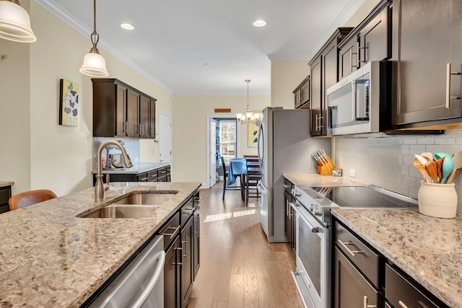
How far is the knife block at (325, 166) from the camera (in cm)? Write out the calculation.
Edges: (327, 156), (327, 175)
Real size across the view: about 22.6 cm
Apparent size = 175 - 156 = 19 px
Focal length: about 270 px
Depth = focal length * real size / apparent size = 270 * 22.6 / 19 = 321.2 cm
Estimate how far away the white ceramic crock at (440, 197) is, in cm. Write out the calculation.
Edges: (417, 199), (457, 199)
Real size across the view: about 20.2 cm
Apparent size = 457 - 417 = 40 px
Depth = focal length * real size / apparent size = 270 * 20.2 / 40 = 136.3 cm
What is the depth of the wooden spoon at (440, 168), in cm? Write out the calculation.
Edges: (442, 157), (439, 183)
Real size across the view: about 13.4 cm
Apparent size = sqrt((442 - 439)^2 + (183 - 157)^2) = 26 px
Depth = focal length * real size / apparent size = 270 * 13.4 / 26 = 139.2 cm
